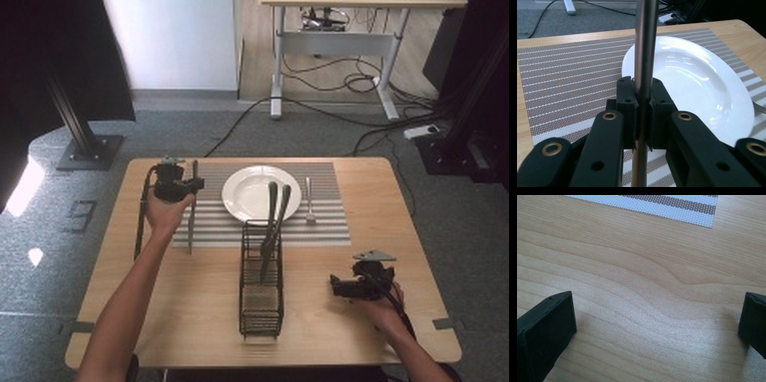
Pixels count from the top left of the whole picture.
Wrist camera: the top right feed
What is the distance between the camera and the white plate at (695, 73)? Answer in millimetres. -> Close to 319 millimetres.
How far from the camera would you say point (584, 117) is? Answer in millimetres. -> 219 millimetres, roughly.
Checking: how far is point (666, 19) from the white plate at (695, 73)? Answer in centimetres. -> It's about 153.8 centimetres.
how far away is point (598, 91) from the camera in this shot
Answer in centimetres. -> It's about 24.9 centimetres away.
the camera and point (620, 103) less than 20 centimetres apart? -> Yes.
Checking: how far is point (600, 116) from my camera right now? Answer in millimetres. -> The depth is 72 millimetres.
